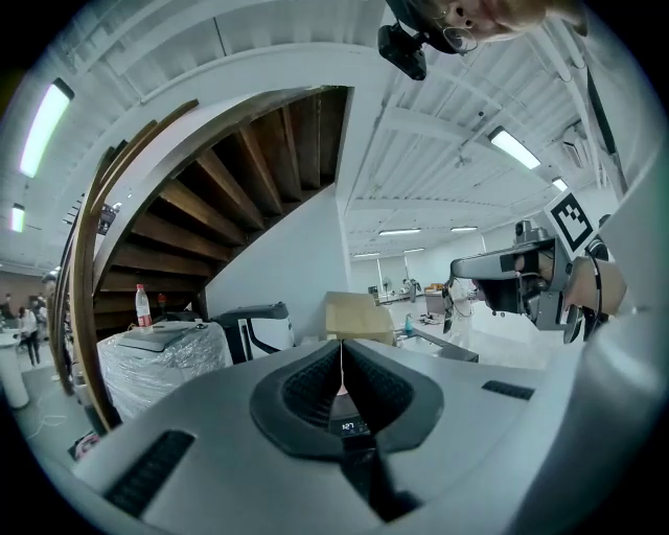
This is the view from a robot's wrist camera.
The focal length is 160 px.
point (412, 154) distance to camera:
1.56 metres
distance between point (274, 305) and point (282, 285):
0.38 metres
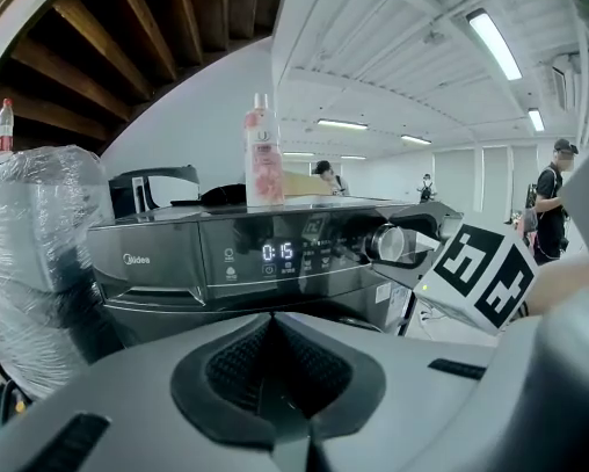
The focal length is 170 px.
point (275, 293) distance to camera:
0.24 metres
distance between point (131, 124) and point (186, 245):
1.76 metres
